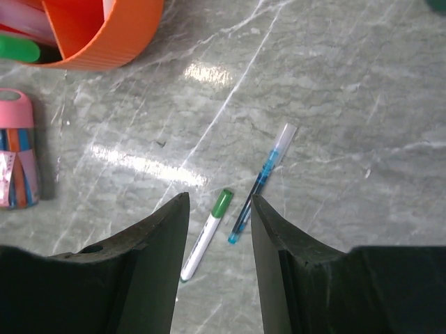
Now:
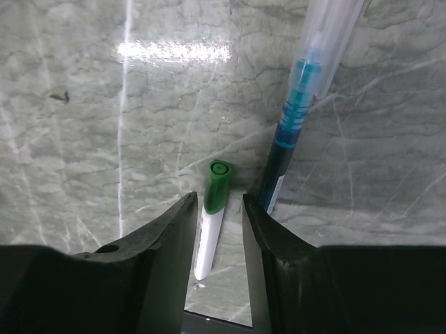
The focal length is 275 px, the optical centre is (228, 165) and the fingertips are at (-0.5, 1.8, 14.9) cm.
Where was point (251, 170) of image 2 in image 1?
[240, 198]
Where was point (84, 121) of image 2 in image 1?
[164, 158]
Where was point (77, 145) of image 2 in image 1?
[149, 170]
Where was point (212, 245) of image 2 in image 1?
[203, 249]
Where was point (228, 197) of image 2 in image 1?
[224, 213]
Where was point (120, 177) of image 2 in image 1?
[164, 193]
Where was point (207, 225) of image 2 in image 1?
[209, 227]
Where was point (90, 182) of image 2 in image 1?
[140, 195]
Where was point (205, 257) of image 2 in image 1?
[196, 259]
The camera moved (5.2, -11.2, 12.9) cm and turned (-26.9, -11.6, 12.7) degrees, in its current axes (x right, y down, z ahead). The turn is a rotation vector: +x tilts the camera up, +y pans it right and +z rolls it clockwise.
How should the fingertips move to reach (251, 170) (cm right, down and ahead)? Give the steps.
Match in image 1: (240, 198)
Lens distortion: small
With the camera's turn undone = (240, 198) rotated by (26.9, 11.6, -12.7) degrees = (292, 53)
Shift in y = 53 - 170 = -117 px
Pixels from centre = 53 - 165 = -112 px
Depth = (focal length · move down - pixels from centre · move ahead) / shift = (275 · (-11.2) - (-112) · 12.9) / (-117) = (-3080 - (-1444.8)) / (-117) = -1635.2 / (-117) = 14.0 cm
Right of the camera = (x - centre x) · depth / focal length = (251 - 228) · 14.0 / 275 = 1.2 cm
Down from the camera = (y - centre y) · depth / focal length = (170 - 165) · 14.0 / 275 = 0.3 cm
From the fingertips = (right, down, depth) - fingertips = (1.2, 0.3, 14.0) - (-0.5, 1.8, 14.9) = (1.7, -1.5, -0.9) cm
If I closed now, would that point be between the fingertips? maybe
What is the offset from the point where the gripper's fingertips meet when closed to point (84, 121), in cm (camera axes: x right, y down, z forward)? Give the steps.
Match in image 1: (164, 158)
Lens distortion: small
With the camera's turn undone = (164, 158) rotated by (26.9, 11.6, -12.7) degrees = (202, 30)
Shift in x = 202 - 84 = 118 px
Pixels from centre = 202 - 228 = -26 px
Depth = (focal length · move right - pixels from centre · move ahead) / shift = (275 · 5.2 - (-26) · 12.9) / 118 = (1430 - (-335.4)) / 118 = 1765.4 / 118 = 15.0 cm
Right of the camera = (x - centre x) · depth / focal length = (84 - 228) · 15.0 / 275 = -7.9 cm
Down from the camera = (y - centre y) · depth / focal length = (121 - 165) · 15.0 / 275 = -2.4 cm
From the fingertips = (right, down, depth) - fingertips = (-7.9, -2.4, 15.0) - (-0.5, 1.8, 14.9) = (-7.4, -4.2, 0.1) cm
If I closed now, would that point be between the fingertips? no
